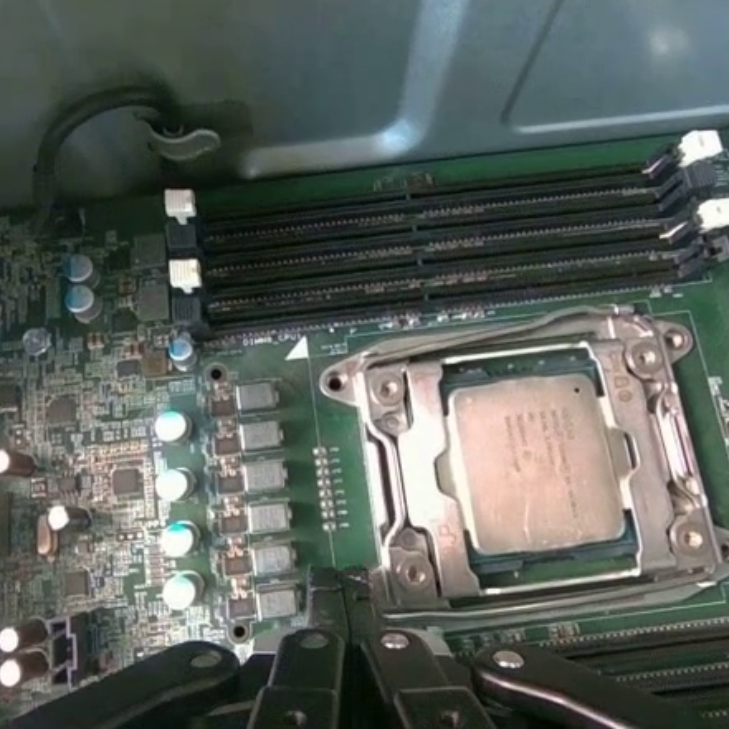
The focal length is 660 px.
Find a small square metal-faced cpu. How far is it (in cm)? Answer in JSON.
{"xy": [528, 438], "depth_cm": 16.5}
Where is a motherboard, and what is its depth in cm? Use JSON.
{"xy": [223, 390], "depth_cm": 17.8}
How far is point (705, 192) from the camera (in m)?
0.18
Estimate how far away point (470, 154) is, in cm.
19.6
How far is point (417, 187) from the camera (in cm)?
19.0
